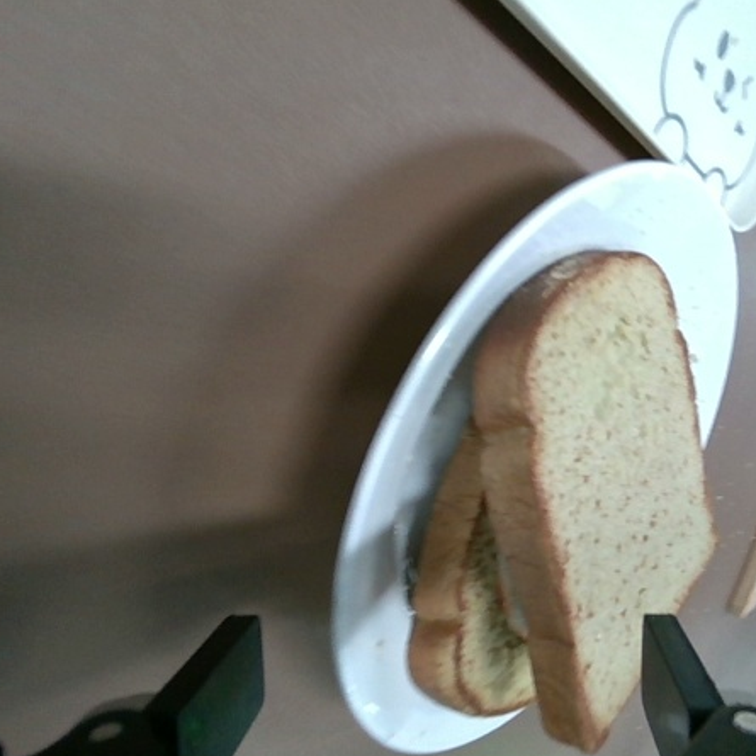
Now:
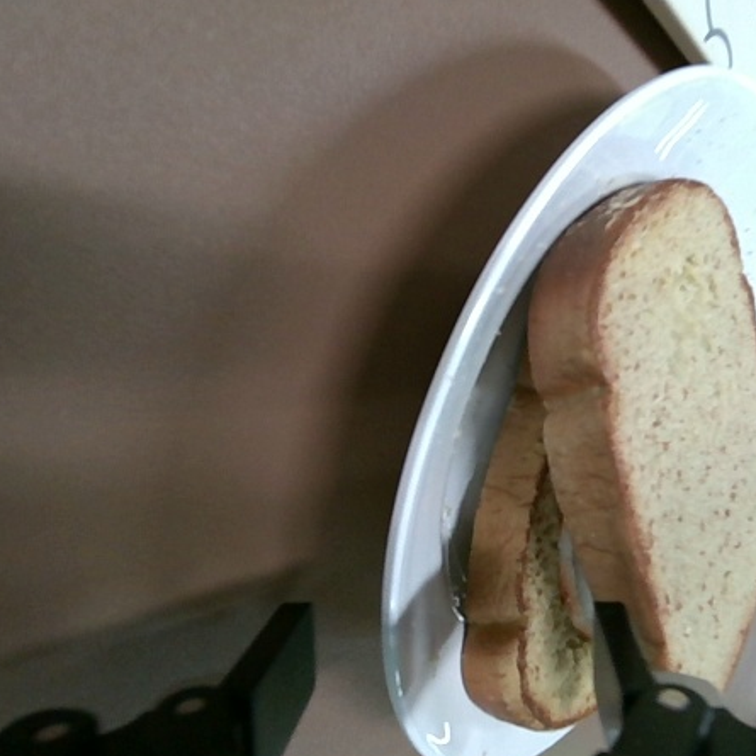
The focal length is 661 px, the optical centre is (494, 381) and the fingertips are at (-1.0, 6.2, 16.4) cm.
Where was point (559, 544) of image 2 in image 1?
[498, 555]
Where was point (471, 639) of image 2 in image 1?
[416, 631]
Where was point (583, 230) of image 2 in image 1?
[526, 295]
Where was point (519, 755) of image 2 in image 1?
[456, 738]
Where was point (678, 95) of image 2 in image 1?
[619, 184]
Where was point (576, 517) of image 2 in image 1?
[505, 534]
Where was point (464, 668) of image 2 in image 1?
[409, 657]
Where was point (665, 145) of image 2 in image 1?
[609, 221]
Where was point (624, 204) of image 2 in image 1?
[561, 275]
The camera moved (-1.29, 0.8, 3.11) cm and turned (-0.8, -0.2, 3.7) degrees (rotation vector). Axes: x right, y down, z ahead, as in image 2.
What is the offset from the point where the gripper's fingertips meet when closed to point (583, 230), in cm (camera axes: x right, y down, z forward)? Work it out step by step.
Same point in image 1: (526, 295)
Lens distortion: small
Corrected for the turn = (526, 295) rotated by (0.8, 0.2, -3.7) degrees = (522, 284)
Disparity in x = 522 - 583 = -61 px
Pixels from centre = 522 - 494 = 28 px
Depth = (focal length · move right - pixels from centre · move ahead) / disparity = (661 · (-1.29) - 28 · 3.11) / (-61) = (-852.69 - 87.08) / (-61) = -939.77 / (-61) = 15.4 cm
Right of the camera = (x - centre x) · depth / focal length = (583 - 494) · 15.4 / 661 = 2.1 cm
Down from the camera = (y - centre y) · depth / focal length = (230 - 381) · 15.4 / 661 = -3.5 cm
Offset = (right, down, depth) - fingertips = (2.1, -3.5, 15.4) - (-1.0, 6.2, 16.4) = (3.1, -9.7, -1.0) cm
If I closed now, would that point be between the fingertips? no
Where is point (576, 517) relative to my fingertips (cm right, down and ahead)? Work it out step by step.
Same point in image 1: (505, 534)
Lens distortion: small
Corrected for the turn = (505, 534) rotated by (0.8, 0.2, -3.7) degrees = (517, 523)
Disparity in x = 517 - 576 = -59 px
Pixels from centre = 517 - 494 = 23 px
Depth = (focal length · move right - pixels from centre · move ahead) / disparity = (661 · (-1.29) - 23 · 3.11) / (-59) = (-852.69 - 71.53) / (-59) = -924.22 / (-59) = 15.7 cm
Right of the camera = (x - centre x) · depth / focal length = (576 - 494) · 15.7 / 661 = 1.9 cm
Down from the camera = (y - centre y) · depth / focal length = (517 - 381) · 15.7 / 661 = 3.2 cm
Offset = (right, down, depth) - fingertips = (1.9, 3.2, 15.7) - (-1.0, 6.2, 16.4) = (2.9, -3.0, -0.7) cm
If I closed now, would that point be between the fingertips? no
